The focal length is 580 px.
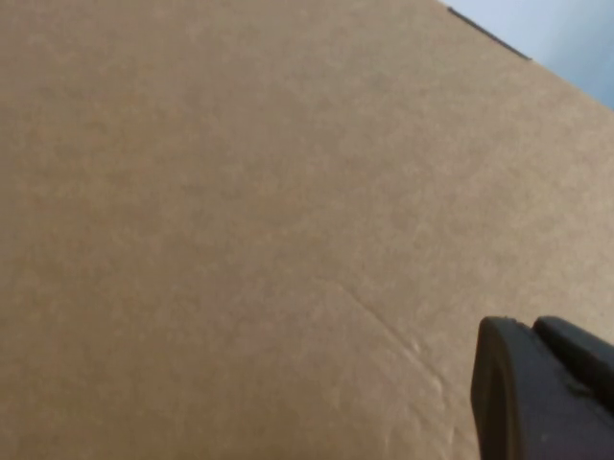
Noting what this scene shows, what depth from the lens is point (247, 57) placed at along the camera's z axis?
0.809ft

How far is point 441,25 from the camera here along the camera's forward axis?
293mm

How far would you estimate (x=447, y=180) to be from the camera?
0.710 ft

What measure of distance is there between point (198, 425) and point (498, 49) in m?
0.234

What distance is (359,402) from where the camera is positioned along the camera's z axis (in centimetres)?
15.2

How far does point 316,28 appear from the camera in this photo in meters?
0.271

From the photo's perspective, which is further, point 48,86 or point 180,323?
point 48,86

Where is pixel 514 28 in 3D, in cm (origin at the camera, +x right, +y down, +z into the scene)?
(23.1, -22.7, 63.4)

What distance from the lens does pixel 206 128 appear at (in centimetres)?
21.2

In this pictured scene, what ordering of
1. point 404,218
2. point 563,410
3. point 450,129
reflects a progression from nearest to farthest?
point 563,410 < point 404,218 < point 450,129

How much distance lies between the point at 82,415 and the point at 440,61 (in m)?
0.215

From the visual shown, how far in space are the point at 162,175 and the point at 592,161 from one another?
0.172 metres

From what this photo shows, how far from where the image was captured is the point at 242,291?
0.552 feet

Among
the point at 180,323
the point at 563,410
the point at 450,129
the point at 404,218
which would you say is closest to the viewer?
the point at 563,410

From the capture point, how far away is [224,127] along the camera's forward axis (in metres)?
0.214

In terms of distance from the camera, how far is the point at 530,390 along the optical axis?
86 millimetres

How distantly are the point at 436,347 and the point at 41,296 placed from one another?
110mm

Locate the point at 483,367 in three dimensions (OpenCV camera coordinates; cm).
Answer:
(3.5, 2.5, 11.2)

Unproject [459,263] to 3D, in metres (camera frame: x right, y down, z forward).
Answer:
(0.052, 0.008, 0.190)

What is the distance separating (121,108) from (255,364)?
112mm

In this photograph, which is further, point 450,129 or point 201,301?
point 450,129

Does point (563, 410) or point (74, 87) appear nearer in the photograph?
point (563, 410)

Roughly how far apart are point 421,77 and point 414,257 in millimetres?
106
